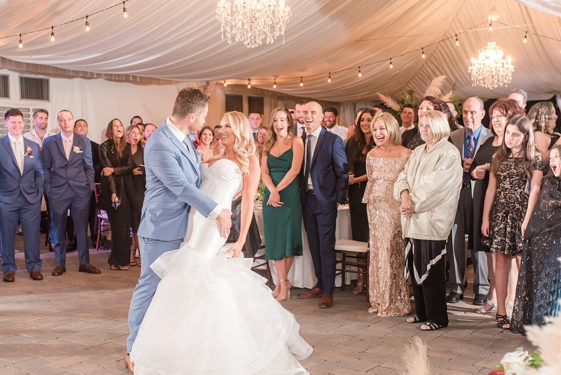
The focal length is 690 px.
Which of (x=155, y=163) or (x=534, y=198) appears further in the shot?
(x=534, y=198)

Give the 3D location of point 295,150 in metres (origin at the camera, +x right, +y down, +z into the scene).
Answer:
(0.13, -0.32, 5.97)

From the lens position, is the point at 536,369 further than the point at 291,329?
No

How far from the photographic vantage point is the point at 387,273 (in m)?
5.47

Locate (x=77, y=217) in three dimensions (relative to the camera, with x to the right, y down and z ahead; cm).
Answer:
(-220, 33, 749)

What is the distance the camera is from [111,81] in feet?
39.1

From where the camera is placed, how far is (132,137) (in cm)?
806

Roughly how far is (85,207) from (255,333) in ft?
13.6

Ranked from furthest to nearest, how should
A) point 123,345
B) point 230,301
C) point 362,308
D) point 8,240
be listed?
1. point 8,240
2. point 362,308
3. point 123,345
4. point 230,301

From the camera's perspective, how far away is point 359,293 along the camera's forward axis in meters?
6.49

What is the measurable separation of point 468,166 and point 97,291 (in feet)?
11.8

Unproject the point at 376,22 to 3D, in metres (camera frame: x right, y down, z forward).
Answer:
(1.56, -2.68, 11.36)

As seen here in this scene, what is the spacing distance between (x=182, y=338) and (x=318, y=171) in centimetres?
258

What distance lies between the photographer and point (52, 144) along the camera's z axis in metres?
7.45

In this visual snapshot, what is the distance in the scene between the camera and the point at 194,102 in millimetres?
3970

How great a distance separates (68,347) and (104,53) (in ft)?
19.4

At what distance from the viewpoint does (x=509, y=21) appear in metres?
13.0

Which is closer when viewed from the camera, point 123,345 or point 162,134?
point 162,134

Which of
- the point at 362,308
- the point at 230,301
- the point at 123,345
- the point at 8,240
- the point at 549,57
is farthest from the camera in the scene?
the point at 549,57

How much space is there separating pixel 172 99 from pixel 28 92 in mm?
2838

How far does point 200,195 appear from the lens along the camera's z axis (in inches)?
152

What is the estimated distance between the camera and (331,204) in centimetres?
597

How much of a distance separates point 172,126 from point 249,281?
1.01 meters
